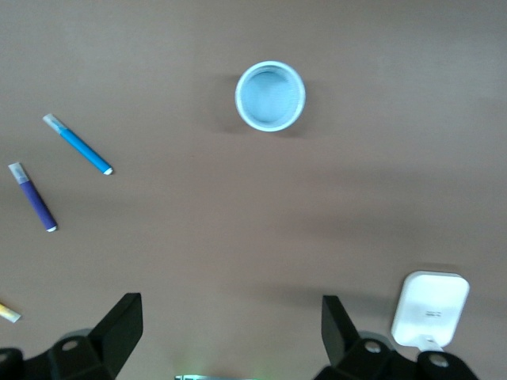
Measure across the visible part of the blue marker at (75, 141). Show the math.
Actual size ~ 13.8 cm
Edge pixels: (45, 115), (111, 173)
Size in pixels = sqrt((111 - 45)**2 + (173 - 115)**2) = 88 px
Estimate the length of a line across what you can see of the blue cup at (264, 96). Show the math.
Actual size ~ 9.3 cm
Edge pixels: (235, 96), (305, 96)
Size in pixels = 305 - 235 = 70 px
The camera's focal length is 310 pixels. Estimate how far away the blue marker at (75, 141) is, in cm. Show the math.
Distance from the camera = focal length * actual size / size in pixels = 310 * 13.8 / 88 = 48.6 cm
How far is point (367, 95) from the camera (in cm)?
49.6
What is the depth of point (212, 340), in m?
0.637
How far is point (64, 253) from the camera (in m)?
0.578
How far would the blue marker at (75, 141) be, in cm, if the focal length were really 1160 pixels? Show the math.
Distance from the camera = focal length * actual size / size in pixels = 1160 * 13.8 / 88 = 181.9 cm
